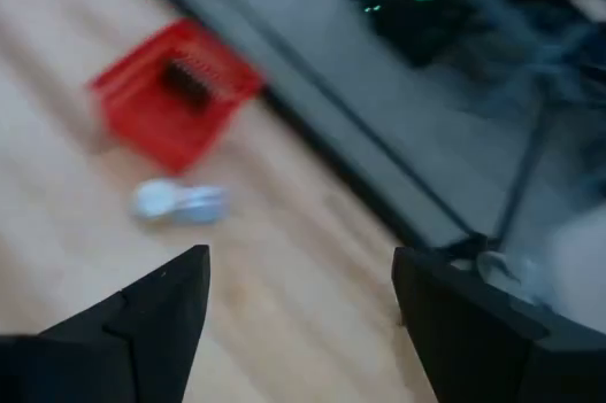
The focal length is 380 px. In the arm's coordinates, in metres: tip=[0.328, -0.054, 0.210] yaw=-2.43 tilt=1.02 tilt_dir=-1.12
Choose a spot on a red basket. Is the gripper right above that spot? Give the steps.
Red basket: pixel (147, 128)
Going straight down, the gripper lands at: (161, 377)
Gap right in the picture ≈ -0.053 m
Gap up in the picture ≈ 0.185 m
Picture right, in the arm's axes = (cos(yaw), sin(yaw)) = (cos(-2.43), sin(-2.43)) = (-0.757, -0.653)
Picture up, in the arm's axes = (-sin(yaw), cos(yaw)) = (0.653, -0.757)
Move = gap right × picture right + gap up × picture up = -0.053 × (-0.757, -0.653) + 0.185 × (0.653, -0.757) = (0.161, -0.105) m
Target = tip + move = (0.328, -0.054) + (0.161, -0.105) = (0.489, -0.159) m
Length of the move = √(0.161² + (-0.105)²) = 0.192 m
Lined up (within 0.02 m)? 0.192 ≥ 0.02, so no
